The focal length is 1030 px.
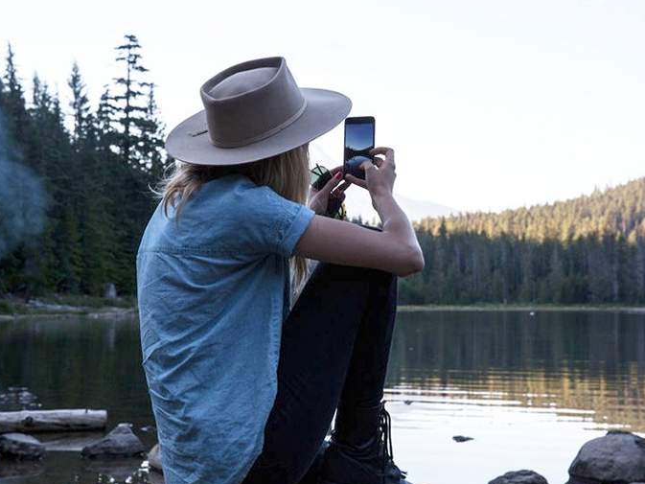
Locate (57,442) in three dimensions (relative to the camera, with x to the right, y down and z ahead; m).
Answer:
(-2.69, 2.04, 10.49)

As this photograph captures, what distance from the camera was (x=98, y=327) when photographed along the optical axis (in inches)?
1523

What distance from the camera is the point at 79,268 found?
53720mm

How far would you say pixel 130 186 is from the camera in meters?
65.9

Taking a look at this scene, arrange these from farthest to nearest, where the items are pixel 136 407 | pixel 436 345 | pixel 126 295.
pixel 126 295
pixel 436 345
pixel 136 407

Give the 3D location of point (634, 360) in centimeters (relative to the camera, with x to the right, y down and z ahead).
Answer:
(812, 309, 2693)

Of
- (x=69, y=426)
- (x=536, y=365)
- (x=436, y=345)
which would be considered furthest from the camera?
(x=436, y=345)

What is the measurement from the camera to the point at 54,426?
429 inches

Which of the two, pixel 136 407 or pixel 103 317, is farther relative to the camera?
pixel 103 317

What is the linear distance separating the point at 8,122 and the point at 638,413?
40.6m

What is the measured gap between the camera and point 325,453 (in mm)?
3770

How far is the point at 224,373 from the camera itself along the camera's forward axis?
3.27 m

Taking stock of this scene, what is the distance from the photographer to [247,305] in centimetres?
331

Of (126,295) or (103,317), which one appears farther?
(126,295)

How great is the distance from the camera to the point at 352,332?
11.3 ft

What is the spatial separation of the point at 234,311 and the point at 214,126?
63cm

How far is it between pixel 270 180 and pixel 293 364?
24.1 inches

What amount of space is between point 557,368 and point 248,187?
21367 mm

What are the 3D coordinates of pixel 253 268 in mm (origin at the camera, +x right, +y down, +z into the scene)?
(-223, 87, 3332)

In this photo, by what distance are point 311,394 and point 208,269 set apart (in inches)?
20.9

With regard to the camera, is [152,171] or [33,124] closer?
[33,124]

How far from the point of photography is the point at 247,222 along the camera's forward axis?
3227 mm

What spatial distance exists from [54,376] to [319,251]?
15342 mm
